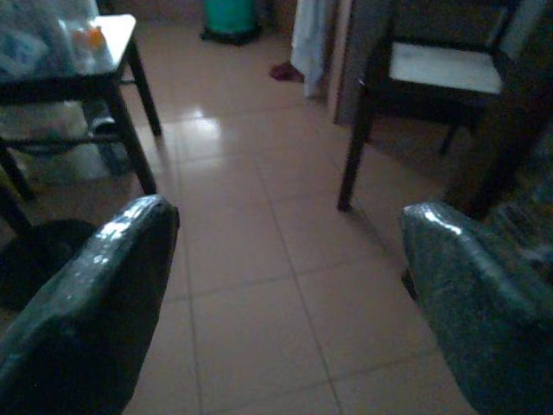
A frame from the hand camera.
- Estimate the distance from the camera to pixel (30, 159). Use cm. Digits only.
= 102.2
- Let me know the depth of pixel (350, 46). Use cm. Digits only.
= 116.3
- Find the distance between pixel (307, 46) and the camera. Use cm. Digits only.
= 131.9
